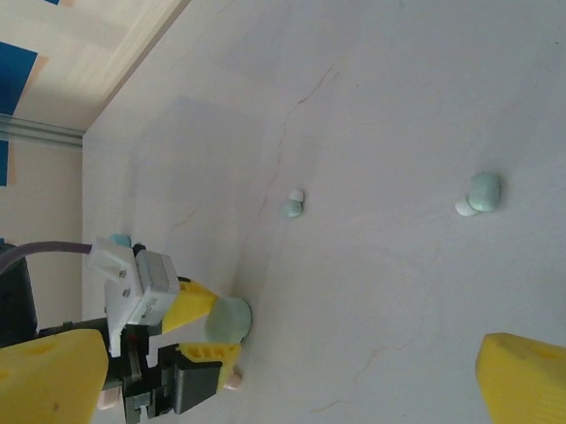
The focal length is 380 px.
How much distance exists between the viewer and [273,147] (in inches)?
13.91

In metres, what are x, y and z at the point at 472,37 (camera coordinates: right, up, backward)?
(0.113, 0.104, -0.224)

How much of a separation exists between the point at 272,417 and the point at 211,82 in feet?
1.177

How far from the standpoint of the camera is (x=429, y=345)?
0.758 feet

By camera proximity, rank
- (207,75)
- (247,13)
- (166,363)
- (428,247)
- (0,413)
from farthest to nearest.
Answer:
(207,75) > (247,13) > (166,363) > (428,247) > (0,413)

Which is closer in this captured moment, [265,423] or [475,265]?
[475,265]

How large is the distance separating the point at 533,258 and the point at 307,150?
0.183m

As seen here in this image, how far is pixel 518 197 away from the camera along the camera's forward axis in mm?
200

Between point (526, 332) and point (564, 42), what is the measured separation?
149 millimetres

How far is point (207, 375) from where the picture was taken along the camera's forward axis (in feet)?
0.982

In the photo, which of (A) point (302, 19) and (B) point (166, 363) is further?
(A) point (302, 19)

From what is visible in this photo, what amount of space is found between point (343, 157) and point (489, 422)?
191 millimetres

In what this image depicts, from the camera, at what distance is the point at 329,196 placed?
29.9 centimetres

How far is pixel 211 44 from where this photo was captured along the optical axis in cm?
45.1

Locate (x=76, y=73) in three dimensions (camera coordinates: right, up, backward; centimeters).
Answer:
(-36.3, 24.4, -66.6)

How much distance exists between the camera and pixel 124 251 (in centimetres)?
28.0

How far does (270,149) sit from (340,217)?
10.7 centimetres

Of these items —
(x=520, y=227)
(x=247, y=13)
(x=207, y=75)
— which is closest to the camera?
(x=520, y=227)

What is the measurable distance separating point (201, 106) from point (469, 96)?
32.2 centimetres

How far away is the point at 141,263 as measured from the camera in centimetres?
27.4

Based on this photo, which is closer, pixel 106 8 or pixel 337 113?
pixel 337 113

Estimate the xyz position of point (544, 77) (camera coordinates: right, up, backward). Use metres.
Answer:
(0.136, 0.070, -0.195)

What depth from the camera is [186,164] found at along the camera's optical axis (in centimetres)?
47.8
